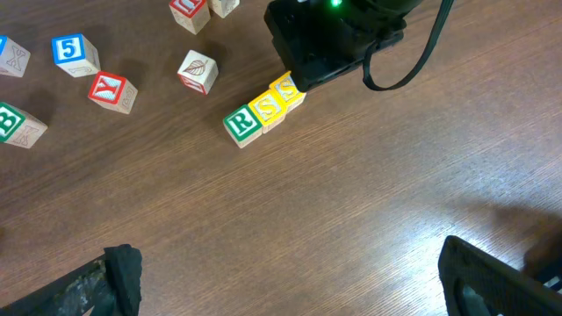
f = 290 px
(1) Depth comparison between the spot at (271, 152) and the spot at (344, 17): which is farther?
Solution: Probably the spot at (271, 152).
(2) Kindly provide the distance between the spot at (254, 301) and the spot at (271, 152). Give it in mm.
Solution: Around 158 mm, point to point.
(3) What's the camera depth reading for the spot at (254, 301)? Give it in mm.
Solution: 292 mm or so.
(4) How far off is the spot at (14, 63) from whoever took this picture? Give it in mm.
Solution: 299 mm or so.
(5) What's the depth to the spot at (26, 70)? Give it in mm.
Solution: 312 mm from the camera.
